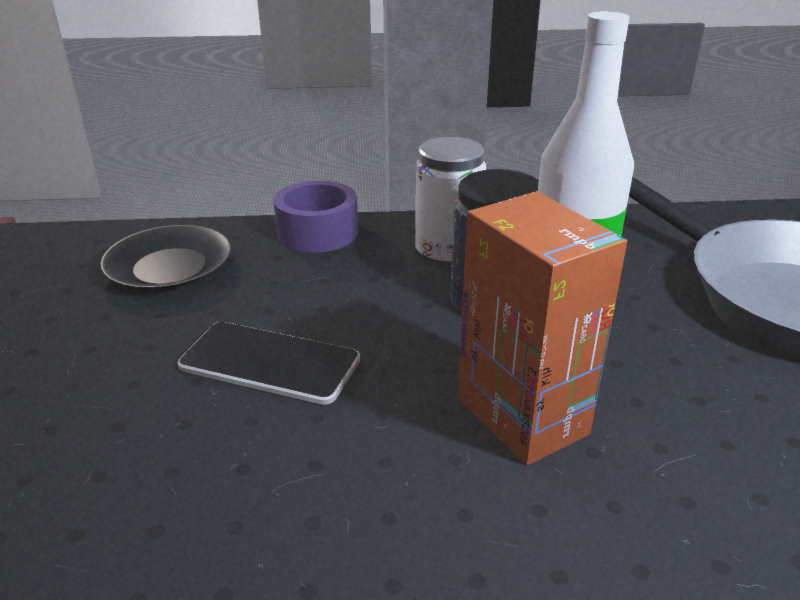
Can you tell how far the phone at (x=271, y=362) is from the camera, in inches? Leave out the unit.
26.0
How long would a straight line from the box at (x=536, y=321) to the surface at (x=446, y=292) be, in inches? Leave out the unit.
11.2
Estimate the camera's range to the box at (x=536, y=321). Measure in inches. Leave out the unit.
19.5
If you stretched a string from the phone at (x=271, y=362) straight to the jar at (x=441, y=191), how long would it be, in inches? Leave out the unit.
10.4
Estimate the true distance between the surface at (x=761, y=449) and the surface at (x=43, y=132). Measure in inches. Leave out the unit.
104.4
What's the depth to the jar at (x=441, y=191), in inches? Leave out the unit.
30.5
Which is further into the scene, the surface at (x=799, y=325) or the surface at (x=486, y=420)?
surface at (x=799, y=325)
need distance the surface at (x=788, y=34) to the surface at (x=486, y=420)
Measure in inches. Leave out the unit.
212.2
